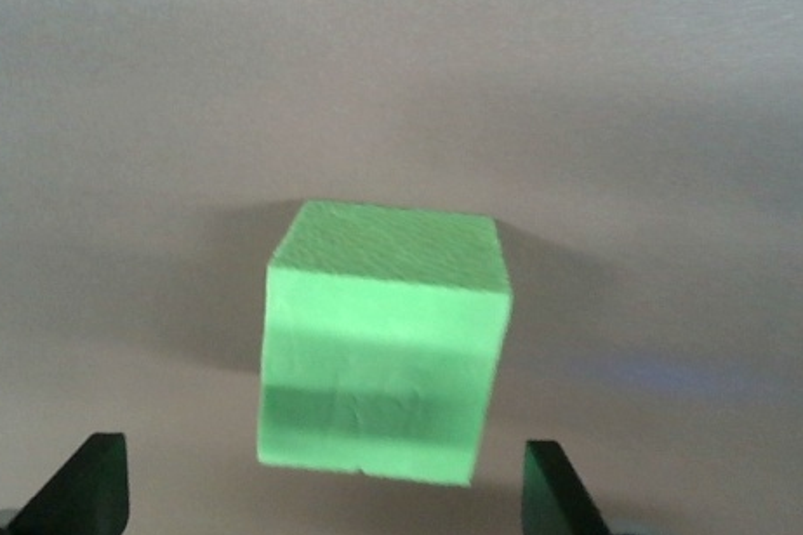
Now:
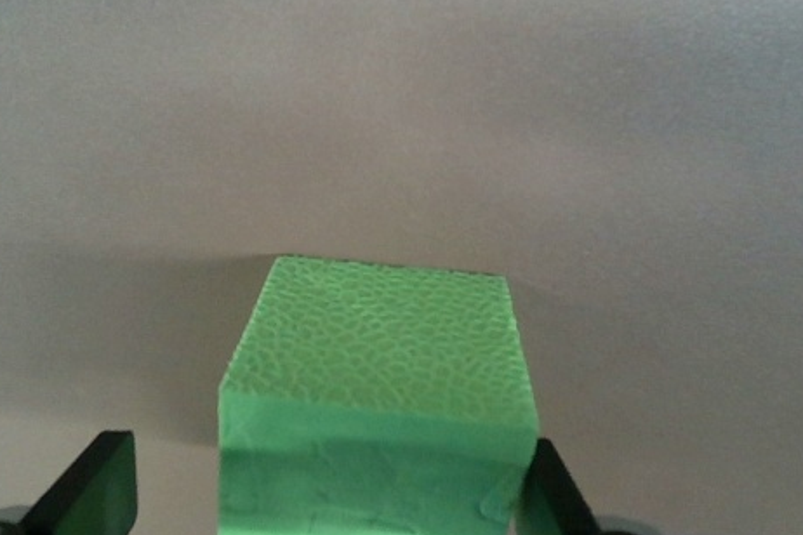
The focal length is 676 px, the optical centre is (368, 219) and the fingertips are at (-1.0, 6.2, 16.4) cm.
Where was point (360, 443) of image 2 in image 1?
[375, 311]
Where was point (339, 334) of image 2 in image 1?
[358, 243]
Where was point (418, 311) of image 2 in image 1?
[420, 233]
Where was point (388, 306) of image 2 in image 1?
[396, 230]
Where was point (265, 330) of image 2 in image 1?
[299, 238]
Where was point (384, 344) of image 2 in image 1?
[394, 250]
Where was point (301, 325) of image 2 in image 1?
[328, 237]
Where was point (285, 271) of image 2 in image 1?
[314, 208]
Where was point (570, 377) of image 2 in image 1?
[548, 305]
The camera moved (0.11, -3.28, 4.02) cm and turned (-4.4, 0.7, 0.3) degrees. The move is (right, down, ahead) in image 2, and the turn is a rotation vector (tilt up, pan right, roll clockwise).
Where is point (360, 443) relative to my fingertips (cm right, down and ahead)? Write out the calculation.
Match in image 1: (375, 311)
Lens distortion: small
With the camera's turn undone = (375, 311) rotated by (4.4, -0.7, -0.3) degrees = (367, 259)
Disparity in y = 259 - 443 = -184 px
Pixels from centre = 259 - 219 = 40 px
Depth = (focal length * move down - pixels from centre * move ahead) / disparity = (676 * (-3.28) - 40 * 4.02) / (-184) = (-2217.28 - 160.8) / (-184) = -2378.08 / (-184) = 12.9 cm
Right of the camera = (x - centre x) * depth / focal length = (360 - 368) * 12.9 / 676 = -0.2 cm
Down from the camera = (y - centre y) * depth / focal length = (443 - 219) * 12.9 / 676 = 4.3 cm
Offset = (right, down, depth) - fingertips = (-0.2, 4.3, 12.9) - (-1.0, 6.2, 16.4) = (0.8, -1.9, -3.5) cm
Would closing now pinch that exact spot? no
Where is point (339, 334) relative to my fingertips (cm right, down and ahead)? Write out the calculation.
Match in image 1: (358, 243)
Lens distortion: small
With the camera's turn undone = (358, 243) rotated by (4.4, -0.7, -0.3) degrees = (350, 191)
Disparity in y = 191 - 334 = -143 px
Pixels from centre = 191 - 219 = -28 px
Depth = (focal length * move down - pixels from centre * move ahead) / disparity = (676 * (-3.28) - (-28) * 4.02) / (-143) = (-2217.28 - (-112.56)) / (-143) = -2104.72 / (-143) = 14.7 cm
Right of the camera = (x - centre x) * depth / focal length = (339 - 368) * 14.7 / 676 = -0.6 cm
Down from the camera = (y - centre y) * depth / focal length = (334 - 219) * 14.7 / 676 = 2.5 cm
Offset = (right, down, depth) - fingertips = (-0.6, 2.5, 14.7) - (-1.0, 6.2, 16.4) = (0.4, -3.7, -1.7) cm
Would closing now pinch that exact spot? no
